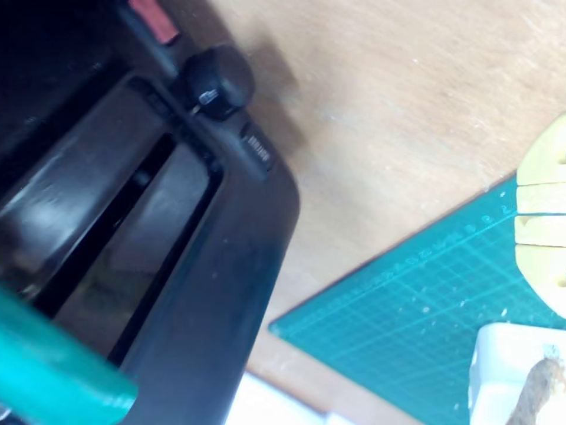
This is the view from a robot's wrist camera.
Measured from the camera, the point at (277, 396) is 0.623 metres away.
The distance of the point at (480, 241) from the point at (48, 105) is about 0.299 metres.
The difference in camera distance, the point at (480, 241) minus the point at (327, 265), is -0.075 metres.
